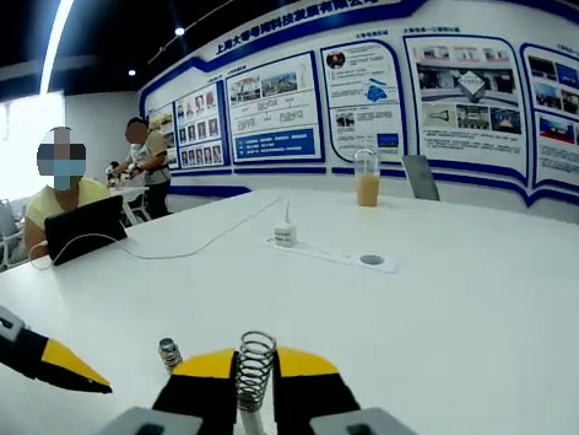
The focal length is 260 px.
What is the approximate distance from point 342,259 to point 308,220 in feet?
0.826

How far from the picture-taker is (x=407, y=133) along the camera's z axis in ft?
5.955

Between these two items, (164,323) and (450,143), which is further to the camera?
(450,143)

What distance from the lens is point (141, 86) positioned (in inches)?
150.88

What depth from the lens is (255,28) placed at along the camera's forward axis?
2258 millimetres

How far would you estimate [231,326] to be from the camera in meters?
0.264

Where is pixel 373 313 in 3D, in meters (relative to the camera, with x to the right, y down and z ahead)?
(0.100, 0.109, 0.273)

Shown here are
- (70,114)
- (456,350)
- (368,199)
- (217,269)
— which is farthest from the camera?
(70,114)

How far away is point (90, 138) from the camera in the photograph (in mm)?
3400

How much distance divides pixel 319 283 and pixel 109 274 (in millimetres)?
374

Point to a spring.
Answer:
(254,355)

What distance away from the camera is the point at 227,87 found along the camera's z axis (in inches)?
106.69

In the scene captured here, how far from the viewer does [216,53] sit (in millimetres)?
2649

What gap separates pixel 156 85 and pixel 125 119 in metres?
1.004

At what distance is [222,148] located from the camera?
3.013 metres

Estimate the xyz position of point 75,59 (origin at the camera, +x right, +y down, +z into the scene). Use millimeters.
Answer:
(-3155, -2530, 2353)

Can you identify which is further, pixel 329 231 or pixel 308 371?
pixel 329 231

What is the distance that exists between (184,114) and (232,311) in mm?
3651
